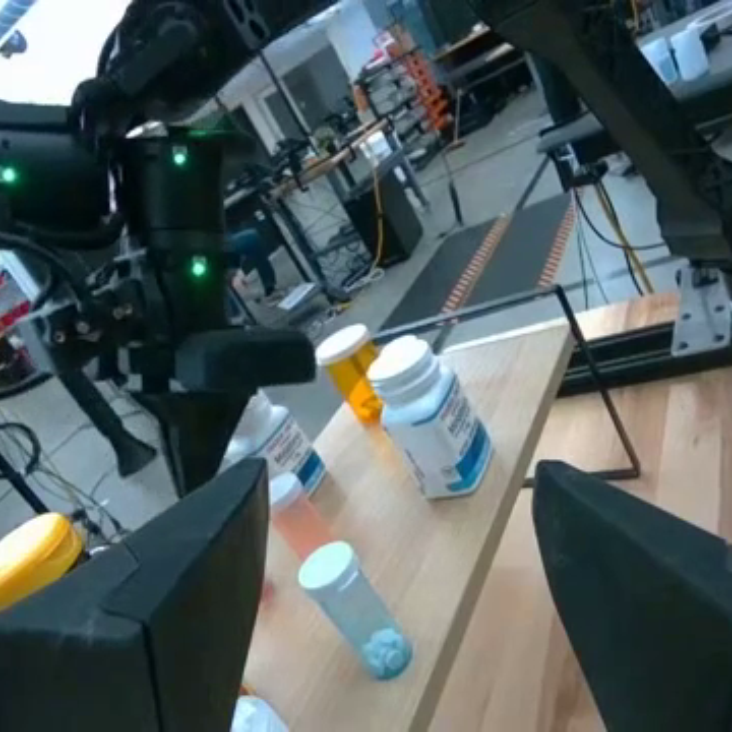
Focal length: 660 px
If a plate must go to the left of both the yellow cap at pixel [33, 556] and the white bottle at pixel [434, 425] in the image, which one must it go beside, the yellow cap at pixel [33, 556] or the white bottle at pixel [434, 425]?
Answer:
The yellow cap
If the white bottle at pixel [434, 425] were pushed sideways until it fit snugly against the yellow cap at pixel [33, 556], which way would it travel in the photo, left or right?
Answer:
Left
